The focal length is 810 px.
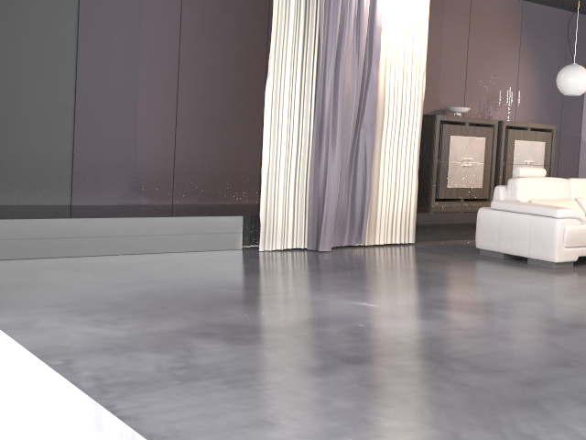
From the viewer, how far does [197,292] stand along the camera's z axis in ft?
17.0

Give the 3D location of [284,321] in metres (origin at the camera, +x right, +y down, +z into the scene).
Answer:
(-0.05, 0.56, 4.50)

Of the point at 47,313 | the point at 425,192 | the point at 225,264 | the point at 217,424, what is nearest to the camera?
the point at 217,424

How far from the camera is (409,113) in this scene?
316 inches

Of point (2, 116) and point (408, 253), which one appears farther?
point (408, 253)

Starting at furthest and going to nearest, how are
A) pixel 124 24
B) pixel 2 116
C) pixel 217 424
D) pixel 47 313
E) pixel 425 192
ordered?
1. pixel 425 192
2. pixel 124 24
3. pixel 2 116
4. pixel 47 313
5. pixel 217 424

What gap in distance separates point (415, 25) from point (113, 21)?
2.91 m

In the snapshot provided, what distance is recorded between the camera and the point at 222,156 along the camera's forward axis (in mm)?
8163

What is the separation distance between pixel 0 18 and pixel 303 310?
3896 mm

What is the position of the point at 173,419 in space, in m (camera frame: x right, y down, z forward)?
(-0.42, 0.70, 2.90)

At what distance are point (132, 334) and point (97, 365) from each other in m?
0.56

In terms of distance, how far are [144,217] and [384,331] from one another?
114 inches

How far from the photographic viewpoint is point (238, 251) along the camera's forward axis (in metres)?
7.10

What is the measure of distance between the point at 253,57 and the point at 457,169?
291 cm

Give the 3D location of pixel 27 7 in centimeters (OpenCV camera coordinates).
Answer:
(-226, -181, 692)

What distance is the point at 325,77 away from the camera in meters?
7.21

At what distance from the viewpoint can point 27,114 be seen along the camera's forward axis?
7.04 m

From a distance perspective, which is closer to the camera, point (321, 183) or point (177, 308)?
point (177, 308)

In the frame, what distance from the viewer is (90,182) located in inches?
292

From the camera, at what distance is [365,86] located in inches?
298

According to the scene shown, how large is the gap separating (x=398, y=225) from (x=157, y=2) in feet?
10.4

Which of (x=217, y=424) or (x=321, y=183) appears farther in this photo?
(x=321, y=183)

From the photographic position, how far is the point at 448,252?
25.5ft
